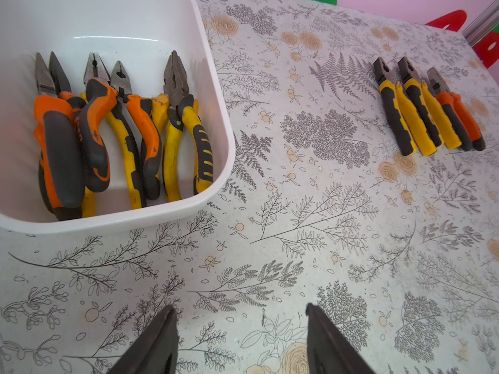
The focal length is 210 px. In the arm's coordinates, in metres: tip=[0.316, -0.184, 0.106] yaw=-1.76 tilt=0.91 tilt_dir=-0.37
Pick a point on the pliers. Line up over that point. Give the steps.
Pliers: pixel (468, 131)
Going straight down, the gripper lands at: (222, 304)
Error right in the image ~ 0.377 m
Error up in the image ~ 0.226 m
Image right, in the arm's axes = (cos(yaw), sin(yaw)) = (cos(-1.76), sin(-1.76)) = (-0.188, -0.982)
Image up, in the arm's axes = (-sin(yaw), cos(yaw)) = (0.982, -0.188)
Move = error right * image right + error up * image up = 0.377 * (-0.188, -0.982) + 0.226 * (0.982, -0.188) = (0.151, -0.413) m
Goal = tip + move = (0.316, -0.184) + (0.151, -0.413) = (0.467, -0.597) m
Distance to move = sqrt(0.151**2 + (-0.413)**2) = 0.440 m
Lined up already (within 0.02 m)? 0.440 >= 0.02, so no
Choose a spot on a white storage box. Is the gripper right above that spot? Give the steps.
White storage box: pixel (133, 30)
Going straight down, the gripper lands at: (222, 304)
Error right in the image ~ -0.112 m
Error up in the image ~ 0.247 m
Image right, in the arm's axes = (cos(yaw), sin(yaw)) = (cos(-1.76), sin(-1.76)) = (-0.188, -0.982)
Image up, in the arm's axes = (-sin(yaw), cos(yaw)) = (0.982, -0.188)
Move = error right * image right + error up * image up = -0.112 * (-0.188, -0.982) + 0.247 * (0.982, -0.188) = (0.264, 0.064) m
Goal = tip + move = (0.316, -0.184) + (0.264, 0.064) = (0.580, -0.120) m
Distance to move = sqrt(0.264**2 + 0.064**2) = 0.272 m
Lined up (within 0.02 m)? 0.272 >= 0.02, so no
